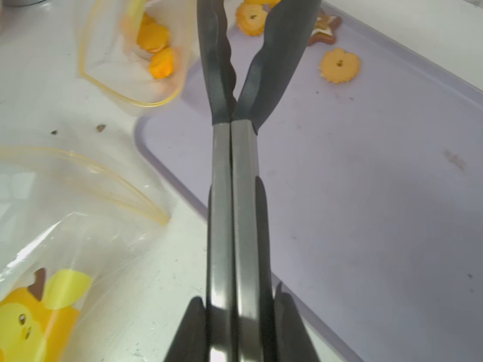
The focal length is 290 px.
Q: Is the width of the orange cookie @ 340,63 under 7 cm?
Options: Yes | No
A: Yes
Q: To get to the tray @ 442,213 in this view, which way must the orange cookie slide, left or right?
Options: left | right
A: right
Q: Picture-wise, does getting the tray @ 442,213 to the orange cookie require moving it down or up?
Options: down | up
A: up
